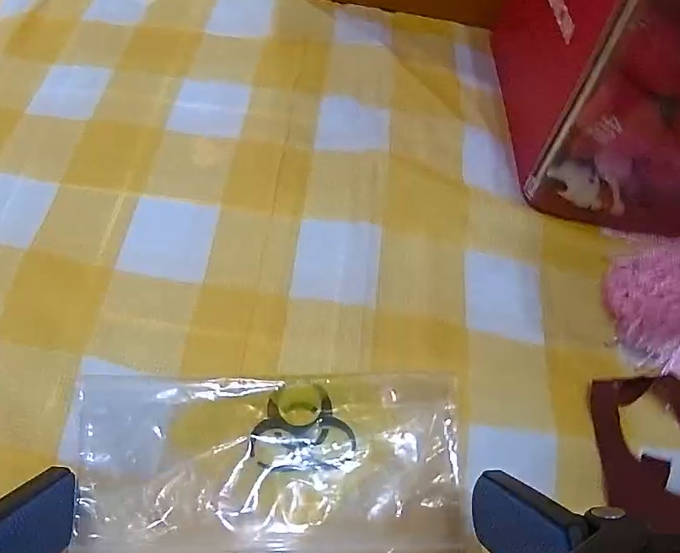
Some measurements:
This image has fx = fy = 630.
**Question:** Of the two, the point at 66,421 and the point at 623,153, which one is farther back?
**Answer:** The point at 623,153 is the farther one.

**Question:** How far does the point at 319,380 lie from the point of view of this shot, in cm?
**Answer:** It's 16.4 centimetres away.

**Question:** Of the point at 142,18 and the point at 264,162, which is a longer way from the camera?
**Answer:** That's the point at 142,18.

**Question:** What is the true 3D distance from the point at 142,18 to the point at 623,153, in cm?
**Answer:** Looks like 19.6 centimetres.

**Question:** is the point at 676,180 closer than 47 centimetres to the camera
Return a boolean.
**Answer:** True

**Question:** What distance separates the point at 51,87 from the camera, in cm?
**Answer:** Around 21.1 centimetres.

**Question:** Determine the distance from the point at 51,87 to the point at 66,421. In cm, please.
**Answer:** About 13.3 centimetres apart.

